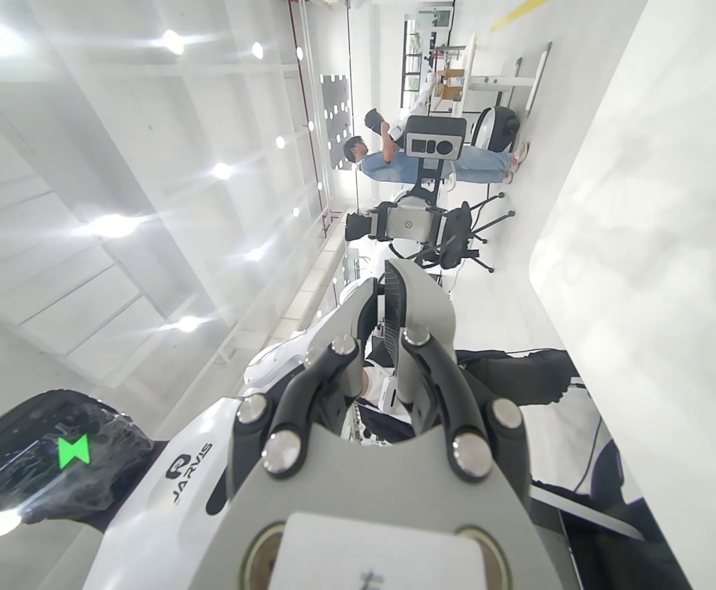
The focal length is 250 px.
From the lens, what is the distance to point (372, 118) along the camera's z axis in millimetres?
2705

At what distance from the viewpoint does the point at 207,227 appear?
12.522 ft

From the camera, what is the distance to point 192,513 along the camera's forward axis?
0.34 meters

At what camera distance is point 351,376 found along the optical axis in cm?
8.6

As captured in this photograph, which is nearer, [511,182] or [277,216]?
[511,182]

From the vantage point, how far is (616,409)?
270mm

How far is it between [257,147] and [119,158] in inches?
76.66

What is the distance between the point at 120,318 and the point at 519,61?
18.139 ft

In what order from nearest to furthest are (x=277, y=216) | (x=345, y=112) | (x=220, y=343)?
(x=220, y=343), (x=277, y=216), (x=345, y=112)

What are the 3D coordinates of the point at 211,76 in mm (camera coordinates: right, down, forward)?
(-2431, -2883, 3608)

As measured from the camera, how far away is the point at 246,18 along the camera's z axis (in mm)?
3971

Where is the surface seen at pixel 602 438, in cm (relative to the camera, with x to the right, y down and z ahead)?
(74.0, 54.2, 82.9)

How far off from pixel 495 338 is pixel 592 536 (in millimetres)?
1985

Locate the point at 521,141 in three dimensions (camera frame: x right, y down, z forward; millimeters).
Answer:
(1313, -1247, 2314)

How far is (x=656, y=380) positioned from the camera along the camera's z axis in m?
0.23

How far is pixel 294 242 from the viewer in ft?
18.29

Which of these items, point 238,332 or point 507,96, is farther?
point 238,332

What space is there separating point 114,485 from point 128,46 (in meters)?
4.47

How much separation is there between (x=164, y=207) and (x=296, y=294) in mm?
2952

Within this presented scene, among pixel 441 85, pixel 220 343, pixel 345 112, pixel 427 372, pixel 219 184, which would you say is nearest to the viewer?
pixel 427 372

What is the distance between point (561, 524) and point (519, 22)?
402.7cm

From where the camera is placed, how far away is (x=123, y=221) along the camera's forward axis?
3.05 m
